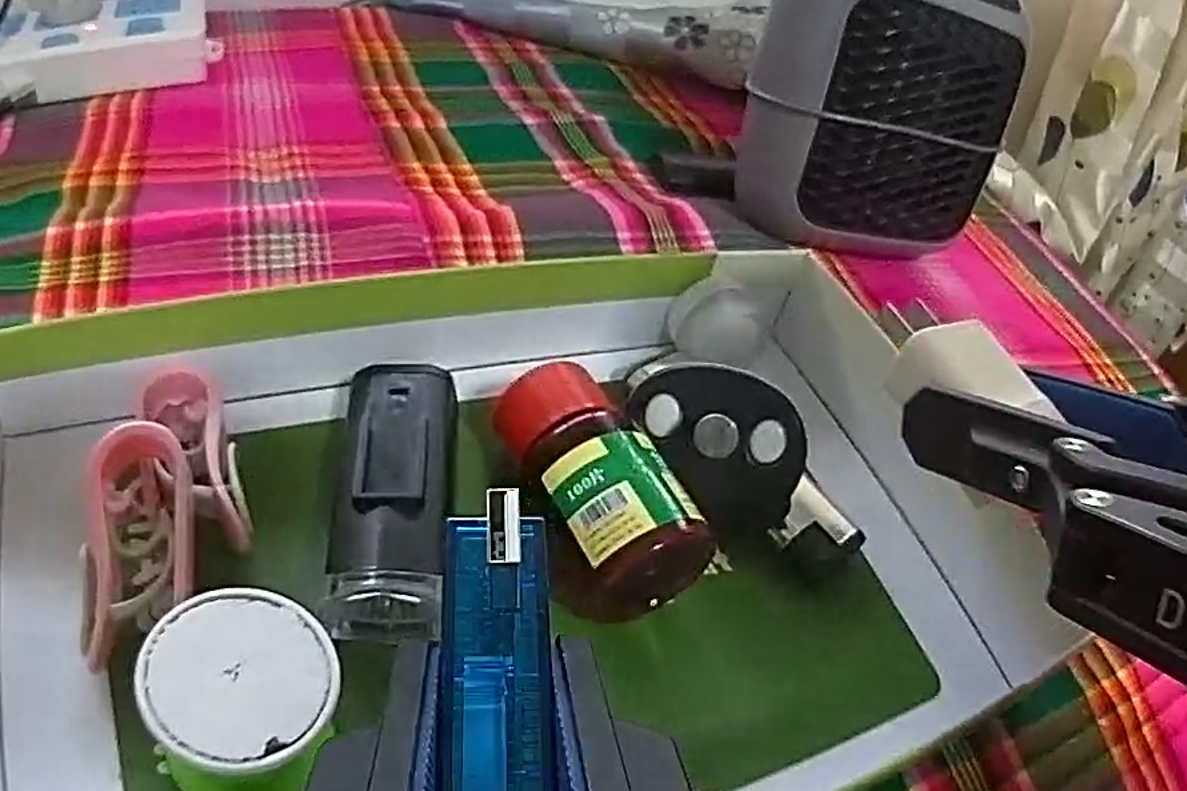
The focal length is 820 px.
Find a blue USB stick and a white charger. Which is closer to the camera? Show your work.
Blue USB stick: at (495, 678), depth ≈ 11.1 cm
White charger: at (955, 364), depth ≈ 16.2 cm
Depths: 11.1 < 16.2
Closer to the camera: blue USB stick
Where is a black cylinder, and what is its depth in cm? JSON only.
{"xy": [391, 491], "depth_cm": 16.9}
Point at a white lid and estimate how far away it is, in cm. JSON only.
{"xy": [238, 704], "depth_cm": 12.2}
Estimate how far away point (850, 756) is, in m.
0.165
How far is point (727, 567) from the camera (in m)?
0.196
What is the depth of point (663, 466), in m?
0.175
